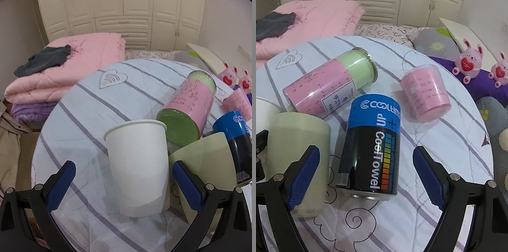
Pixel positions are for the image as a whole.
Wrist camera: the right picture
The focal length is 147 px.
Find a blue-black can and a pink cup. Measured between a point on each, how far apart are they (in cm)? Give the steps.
Blue-black can: pixel (373, 149), depth ≈ 13.1 cm
Pink cup: pixel (425, 94), depth ≈ 18.4 cm
Offset in the image plane ≈ 9.2 cm
Depth offset = 18.4 − 13.1 = 5.3 cm
Total distance = √(offset in the image plane² + depth offset²) = √(9.2² + 5.3²) = 10.6 cm
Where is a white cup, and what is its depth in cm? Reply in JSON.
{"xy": [256, 116], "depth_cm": 15.0}
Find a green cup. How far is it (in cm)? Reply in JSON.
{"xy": [297, 151], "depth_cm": 12.3}
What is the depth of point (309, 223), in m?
0.130
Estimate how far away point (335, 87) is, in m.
0.184
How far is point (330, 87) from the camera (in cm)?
18.0
